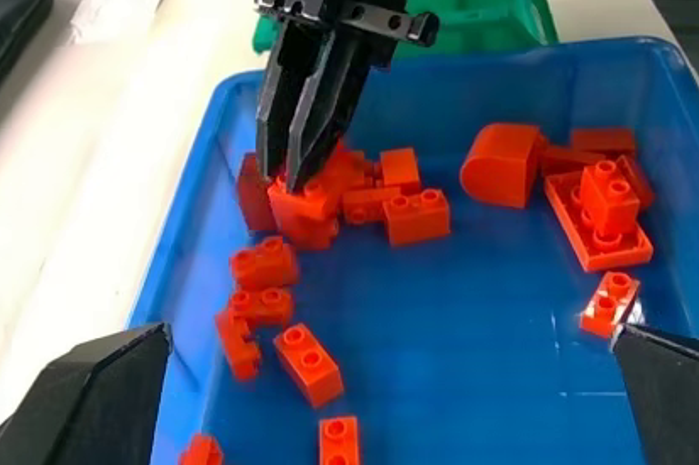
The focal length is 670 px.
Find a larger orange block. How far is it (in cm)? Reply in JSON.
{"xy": [312, 369], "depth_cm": 26.6}
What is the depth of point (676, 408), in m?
0.08
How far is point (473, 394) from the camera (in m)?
0.27
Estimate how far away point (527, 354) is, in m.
0.28
